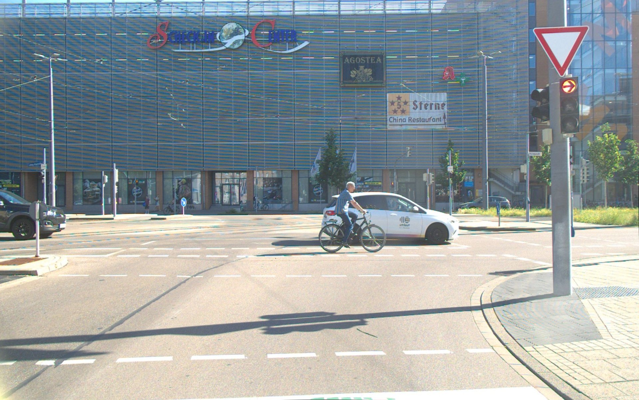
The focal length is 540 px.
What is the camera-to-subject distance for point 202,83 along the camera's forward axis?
63046 mm

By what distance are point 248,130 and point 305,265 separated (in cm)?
5303

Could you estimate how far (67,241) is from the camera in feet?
56.6

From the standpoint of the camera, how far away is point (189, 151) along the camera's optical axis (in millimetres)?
63143

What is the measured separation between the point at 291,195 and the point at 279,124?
8072 mm

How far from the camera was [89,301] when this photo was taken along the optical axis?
7.56 meters

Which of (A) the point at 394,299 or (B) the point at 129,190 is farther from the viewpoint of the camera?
(B) the point at 129,190

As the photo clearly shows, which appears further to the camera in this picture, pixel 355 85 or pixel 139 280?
pixel 355 85

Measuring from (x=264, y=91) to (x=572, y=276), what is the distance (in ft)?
183

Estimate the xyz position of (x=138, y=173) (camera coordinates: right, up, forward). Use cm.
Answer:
(-2217, 260, 6393)

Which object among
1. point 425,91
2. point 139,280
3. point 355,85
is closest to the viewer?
point 139,280

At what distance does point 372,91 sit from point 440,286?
181 ft

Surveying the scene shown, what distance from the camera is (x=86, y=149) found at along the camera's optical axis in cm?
6326

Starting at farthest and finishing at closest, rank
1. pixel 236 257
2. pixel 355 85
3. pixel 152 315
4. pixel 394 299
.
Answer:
1. pixel 355 85
2. pixel 236 257
3. pixel 394 299
4. pixel 152 315

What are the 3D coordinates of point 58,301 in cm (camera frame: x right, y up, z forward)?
(-375, -140, 758)

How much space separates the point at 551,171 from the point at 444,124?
1292cm

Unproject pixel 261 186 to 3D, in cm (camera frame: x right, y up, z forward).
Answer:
(-752, 115, 6366)

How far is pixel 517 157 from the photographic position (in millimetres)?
63056

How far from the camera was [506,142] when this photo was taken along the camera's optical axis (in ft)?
212

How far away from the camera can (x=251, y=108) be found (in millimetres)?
62949

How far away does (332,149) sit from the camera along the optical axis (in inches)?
2101

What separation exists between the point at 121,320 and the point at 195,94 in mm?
59239

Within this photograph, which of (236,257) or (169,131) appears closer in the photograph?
(236,257)
